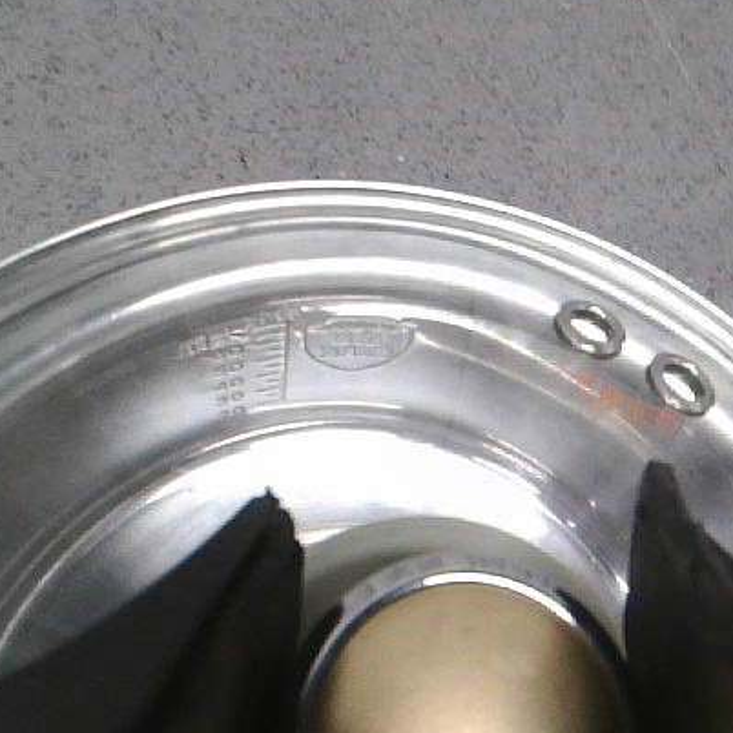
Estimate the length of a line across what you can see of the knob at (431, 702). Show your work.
Real size ≈ 3.7 cm
Endpoints: (299, 702), (626, 702)
Size in the image = 626 − 299 = 327 px
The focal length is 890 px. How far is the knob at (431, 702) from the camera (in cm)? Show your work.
Depth = focal length × real size / size in the image = 890 × 3.7 / 327 = 10.1 cm
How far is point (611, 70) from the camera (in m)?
0.439
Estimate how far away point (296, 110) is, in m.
0.384
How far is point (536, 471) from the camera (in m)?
0.251
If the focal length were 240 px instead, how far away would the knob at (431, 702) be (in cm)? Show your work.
Depth = focal length × real size / size in the image = 240 × 3.7 / 327 = 2.7 cm
